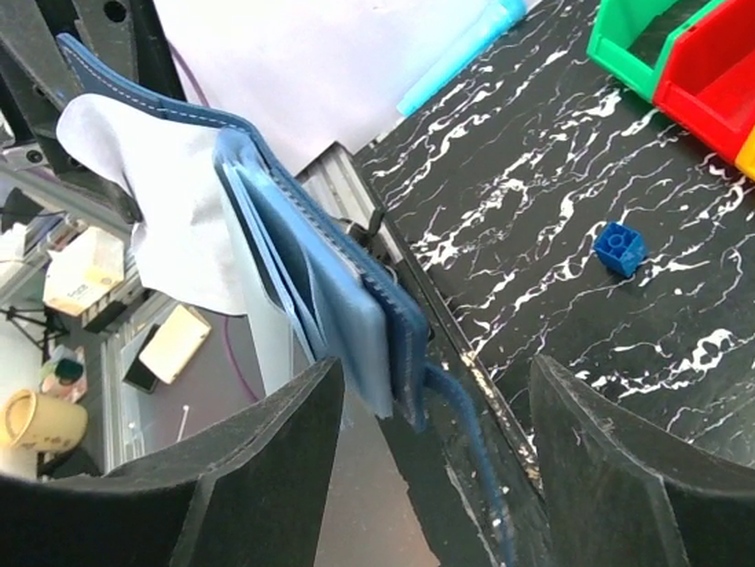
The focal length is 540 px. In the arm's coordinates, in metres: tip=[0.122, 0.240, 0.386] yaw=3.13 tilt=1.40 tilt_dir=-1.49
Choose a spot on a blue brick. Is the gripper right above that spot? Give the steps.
Blue brick: pixel (622, 249)
Spot straight below the gripper: (435, 367)
Error right in the image ≈ 0.010 m
Error up in the image ≈ 0.229 m
Image right, in the arm's axes = (cos(yaw), sin(yaw)) = (cos(3.13), sin(3.13)) = (-1.000, 0.012)
Image up, in the arm's axes = (-sin(yaw), cos(yaw)) = (-0.012, -1.000)
Move = error right · image right + error up · image up = 0.010 · (-1.000, 0.012) + 0.229 · (-0.012, -1.000) = (-0.013, -0.229) m
Goal = tip + move = (0.122, 0.240) + (-0.013, -0.229) = (0.109, 0.011) m
Distance to move = √((-0.013)² + (-0.229)²) = 0.229 m
Lined up (within 0.02 m)? 0.229 ≥ 0.02, so no
